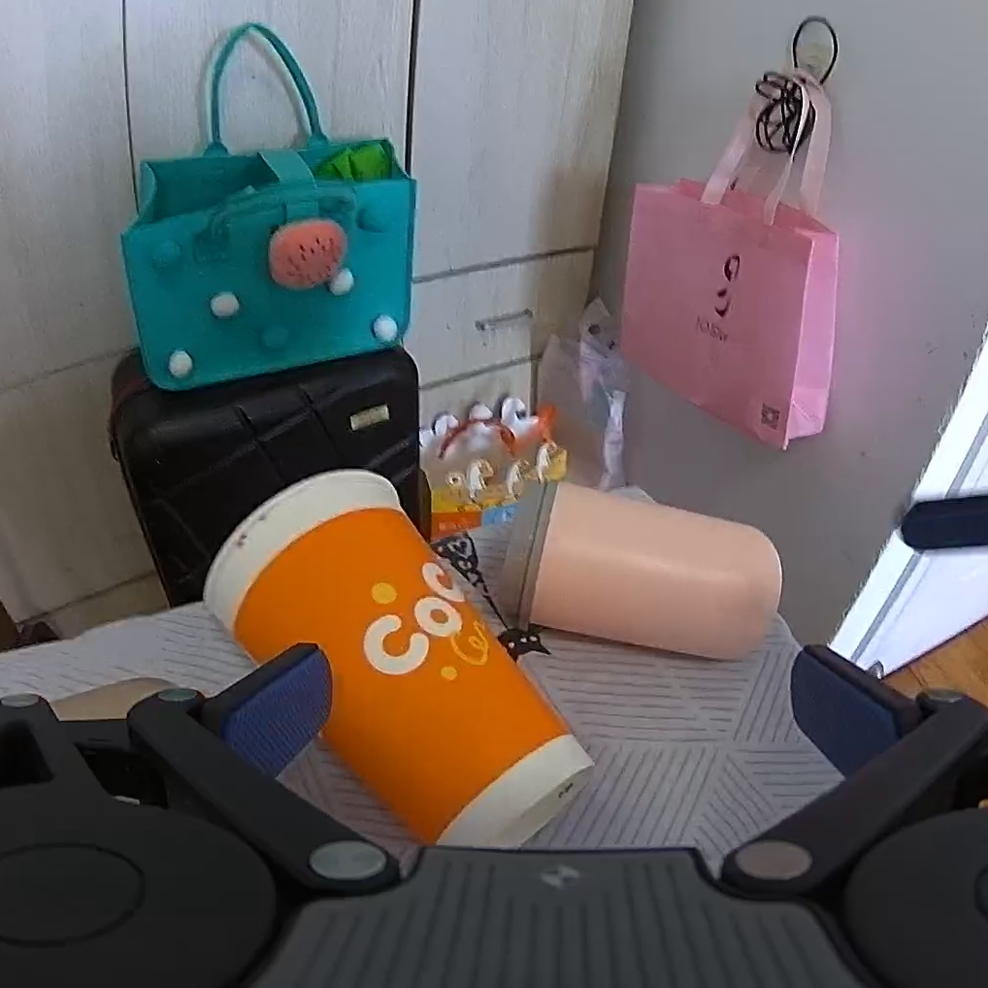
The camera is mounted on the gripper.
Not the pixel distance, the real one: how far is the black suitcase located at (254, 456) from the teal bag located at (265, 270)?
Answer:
I'd say 20.2 centimeters.
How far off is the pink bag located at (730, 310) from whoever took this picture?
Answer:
Estimated at 84.0 centimeters.
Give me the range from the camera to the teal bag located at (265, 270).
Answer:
The teal bag located at (265, 270) sits about 63.3 centimeters away.
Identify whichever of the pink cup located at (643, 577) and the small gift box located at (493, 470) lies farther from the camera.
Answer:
The small gift box is more distant.
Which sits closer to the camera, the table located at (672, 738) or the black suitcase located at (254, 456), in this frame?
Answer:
The nearer one is the table.
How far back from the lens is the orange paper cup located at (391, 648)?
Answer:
Around 21.9 centimeters.
